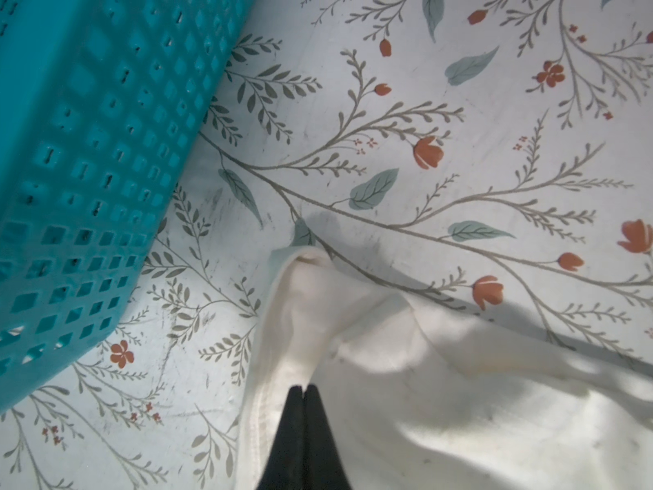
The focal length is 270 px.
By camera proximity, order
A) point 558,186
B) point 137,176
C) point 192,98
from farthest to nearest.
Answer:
point 558,186 → point 192,98 → point 137,176

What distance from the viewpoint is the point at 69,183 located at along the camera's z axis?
0.077 metres

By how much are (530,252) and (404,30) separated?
0.132 meters

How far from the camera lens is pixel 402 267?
149 mm

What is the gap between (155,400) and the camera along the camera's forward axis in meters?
0.145

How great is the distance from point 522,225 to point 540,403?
77 mm

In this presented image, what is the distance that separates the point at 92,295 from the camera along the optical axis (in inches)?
4.30

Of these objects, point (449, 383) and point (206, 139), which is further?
point (206, 139)

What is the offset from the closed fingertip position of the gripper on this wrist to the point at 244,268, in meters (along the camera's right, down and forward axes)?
(-0.037, -0.038, 0.057)

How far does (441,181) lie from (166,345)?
173mm

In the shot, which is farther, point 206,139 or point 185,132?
point 206,139

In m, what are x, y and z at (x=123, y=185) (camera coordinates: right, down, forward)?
(-0.082, -0.022, 0.103)

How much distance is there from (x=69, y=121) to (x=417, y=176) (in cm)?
14.6

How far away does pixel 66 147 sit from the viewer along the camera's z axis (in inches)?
2.82

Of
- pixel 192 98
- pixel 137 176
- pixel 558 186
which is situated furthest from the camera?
pixel 558 186

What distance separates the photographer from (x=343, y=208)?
153 millimetres

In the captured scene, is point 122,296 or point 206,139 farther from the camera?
point 206,139

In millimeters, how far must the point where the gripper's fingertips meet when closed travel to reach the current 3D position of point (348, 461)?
63

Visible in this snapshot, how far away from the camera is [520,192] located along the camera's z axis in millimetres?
152

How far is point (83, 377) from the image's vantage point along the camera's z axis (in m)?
0.147

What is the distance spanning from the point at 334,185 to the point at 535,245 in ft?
0.347

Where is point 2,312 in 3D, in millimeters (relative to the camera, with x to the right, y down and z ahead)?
(-93, 18, 70)

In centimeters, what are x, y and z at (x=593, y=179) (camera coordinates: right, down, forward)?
(13.4, -3.1, 15.2)

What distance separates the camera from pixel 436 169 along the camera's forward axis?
0.154 meters

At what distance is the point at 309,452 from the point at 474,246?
12.4 centimetres

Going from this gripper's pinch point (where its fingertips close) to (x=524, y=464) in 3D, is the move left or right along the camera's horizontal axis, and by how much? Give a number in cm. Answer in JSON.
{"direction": "right", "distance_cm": 9.6}

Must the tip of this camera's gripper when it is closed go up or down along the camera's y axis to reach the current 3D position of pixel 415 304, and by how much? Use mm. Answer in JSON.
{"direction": "up", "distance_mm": 23}
